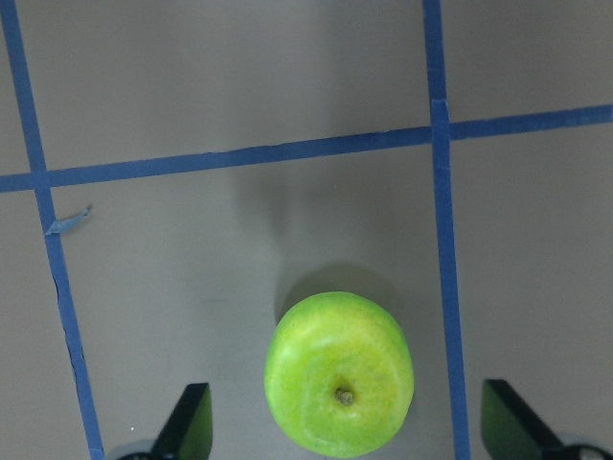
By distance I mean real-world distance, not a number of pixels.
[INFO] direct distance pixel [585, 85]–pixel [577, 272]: 4.1 inches
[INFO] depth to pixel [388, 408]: 8.4 inches
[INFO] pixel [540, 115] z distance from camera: 9.5 inches
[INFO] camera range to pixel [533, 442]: 4.4 inches
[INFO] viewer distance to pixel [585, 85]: 9.4 inches
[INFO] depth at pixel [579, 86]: 9.4 inches
